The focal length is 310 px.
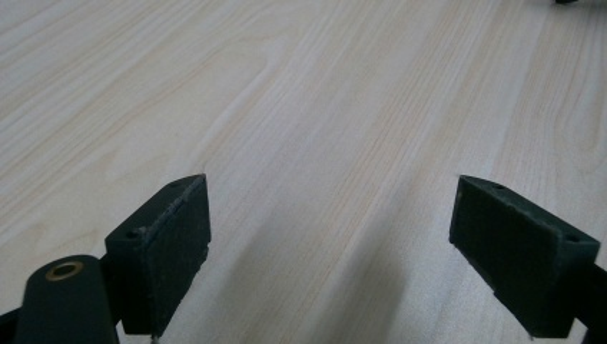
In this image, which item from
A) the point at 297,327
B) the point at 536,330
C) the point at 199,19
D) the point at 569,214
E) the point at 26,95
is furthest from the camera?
the point at 199,19

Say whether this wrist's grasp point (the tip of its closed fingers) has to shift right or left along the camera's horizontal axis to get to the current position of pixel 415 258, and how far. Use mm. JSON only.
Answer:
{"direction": "right", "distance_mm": 35}

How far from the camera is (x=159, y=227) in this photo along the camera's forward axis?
0.069 meters

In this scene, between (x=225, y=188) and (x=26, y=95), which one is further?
(x=26, y=95)

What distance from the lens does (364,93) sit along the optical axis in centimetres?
16.0

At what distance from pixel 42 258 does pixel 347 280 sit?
0.389 ft

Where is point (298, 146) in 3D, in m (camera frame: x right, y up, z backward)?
(-0.002, 0.012, -0.145)

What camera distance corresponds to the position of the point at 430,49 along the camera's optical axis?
175mm

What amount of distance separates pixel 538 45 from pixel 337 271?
0.177 metres

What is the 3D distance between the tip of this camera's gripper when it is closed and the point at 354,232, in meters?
0.025

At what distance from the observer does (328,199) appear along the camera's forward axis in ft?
0.438

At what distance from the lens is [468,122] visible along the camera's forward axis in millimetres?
153

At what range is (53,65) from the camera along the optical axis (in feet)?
0.539

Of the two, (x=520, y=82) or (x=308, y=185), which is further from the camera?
(x=520, y=82)

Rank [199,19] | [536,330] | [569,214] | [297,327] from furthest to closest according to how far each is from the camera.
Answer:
[199,19], [569,214], [297,327], [536,330]

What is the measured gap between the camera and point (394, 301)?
4.56 inches

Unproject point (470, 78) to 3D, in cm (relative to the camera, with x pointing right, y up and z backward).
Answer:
(9.0, 5.1, -16.6)

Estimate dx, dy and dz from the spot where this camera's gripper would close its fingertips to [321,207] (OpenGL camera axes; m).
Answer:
(-0.002, -0.007, -0.018)

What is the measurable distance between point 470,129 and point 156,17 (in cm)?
18.5

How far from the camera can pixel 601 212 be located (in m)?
0.133

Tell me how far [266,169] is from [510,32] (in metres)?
0.168

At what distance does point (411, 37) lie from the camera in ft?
0.588

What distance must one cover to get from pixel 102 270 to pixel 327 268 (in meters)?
0.078

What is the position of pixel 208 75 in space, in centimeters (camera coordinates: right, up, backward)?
(-5.0, 5.1, -16.3)

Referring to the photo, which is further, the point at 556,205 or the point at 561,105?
the point at 561,105

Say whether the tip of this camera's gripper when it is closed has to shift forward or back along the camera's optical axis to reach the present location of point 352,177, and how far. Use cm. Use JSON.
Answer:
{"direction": "forward", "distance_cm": 2.5}

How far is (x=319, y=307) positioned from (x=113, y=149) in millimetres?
114
